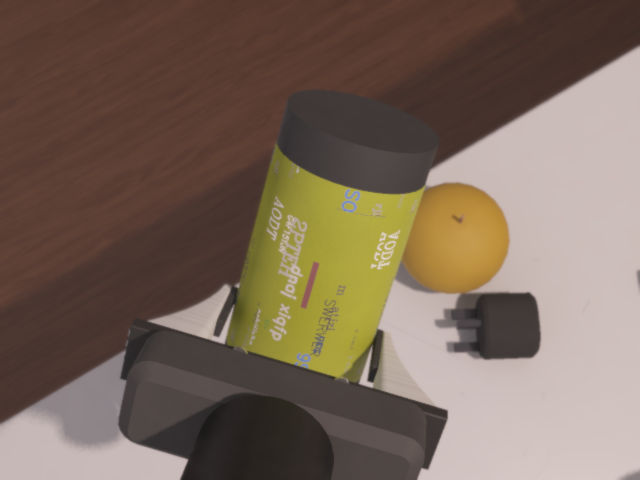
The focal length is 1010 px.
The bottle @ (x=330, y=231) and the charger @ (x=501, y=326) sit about 0.313 m from each other.
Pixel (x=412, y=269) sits 0.633 m from the camera.
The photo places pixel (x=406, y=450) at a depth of 0.298 m.
